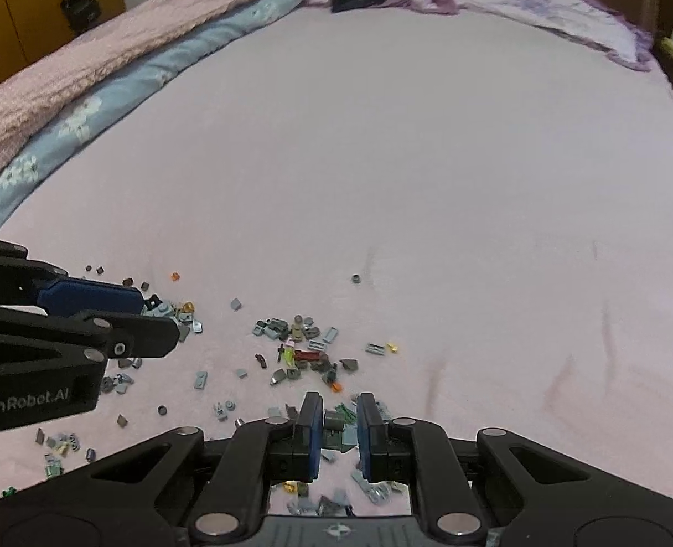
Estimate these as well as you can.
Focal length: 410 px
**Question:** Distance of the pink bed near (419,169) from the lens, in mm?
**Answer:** 508 millimetres

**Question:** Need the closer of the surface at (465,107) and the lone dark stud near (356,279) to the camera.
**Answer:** the lone dark stud near (356,279)

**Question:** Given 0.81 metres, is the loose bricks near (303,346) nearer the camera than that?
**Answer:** yes

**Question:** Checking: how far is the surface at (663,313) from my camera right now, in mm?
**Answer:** 354 millimetres

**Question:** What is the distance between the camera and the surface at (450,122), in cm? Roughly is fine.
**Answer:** 59 centimetres

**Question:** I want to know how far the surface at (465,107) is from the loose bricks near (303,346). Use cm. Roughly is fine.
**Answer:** 51 centimetres

